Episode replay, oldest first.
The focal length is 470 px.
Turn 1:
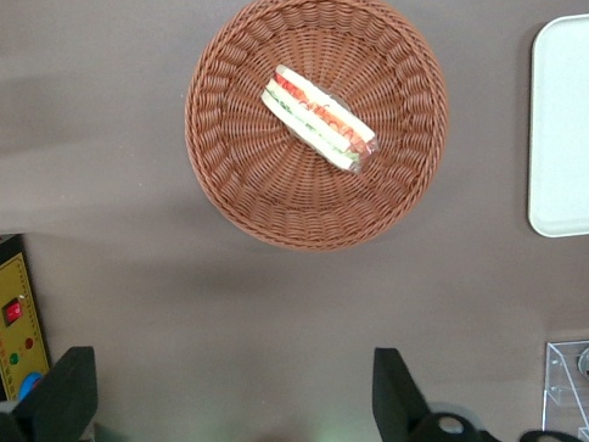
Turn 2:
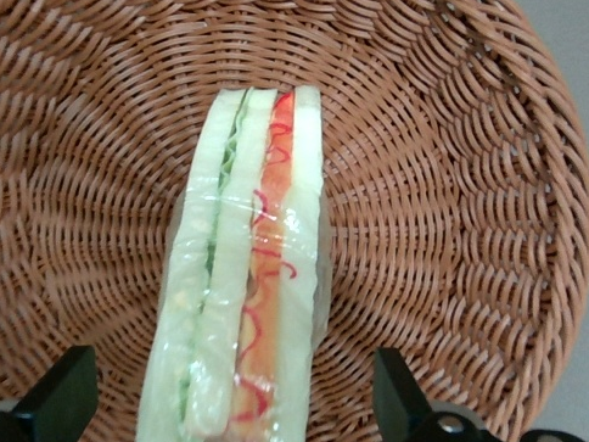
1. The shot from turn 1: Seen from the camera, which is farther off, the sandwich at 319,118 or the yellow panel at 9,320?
The yellow panel.
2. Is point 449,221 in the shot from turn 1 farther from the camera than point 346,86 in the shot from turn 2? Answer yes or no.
Yes.
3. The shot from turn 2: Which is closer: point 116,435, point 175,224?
Point 175,224.
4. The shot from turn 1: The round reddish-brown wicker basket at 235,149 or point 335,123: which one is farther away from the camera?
The round reddish-brown wicker basket at 235,149.
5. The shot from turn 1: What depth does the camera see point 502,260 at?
63.4 cm.
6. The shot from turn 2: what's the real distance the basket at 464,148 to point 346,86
6.2 cm.
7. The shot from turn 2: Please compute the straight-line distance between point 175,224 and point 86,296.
10.1 cm.
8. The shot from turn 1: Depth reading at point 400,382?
12.6 cm.
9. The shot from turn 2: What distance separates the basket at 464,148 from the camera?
22.0 cm.
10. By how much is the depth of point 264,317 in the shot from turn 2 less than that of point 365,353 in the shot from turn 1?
52.6 cm.
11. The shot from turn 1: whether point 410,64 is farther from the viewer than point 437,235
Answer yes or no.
No.
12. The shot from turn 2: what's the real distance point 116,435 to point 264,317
14.9 cm.
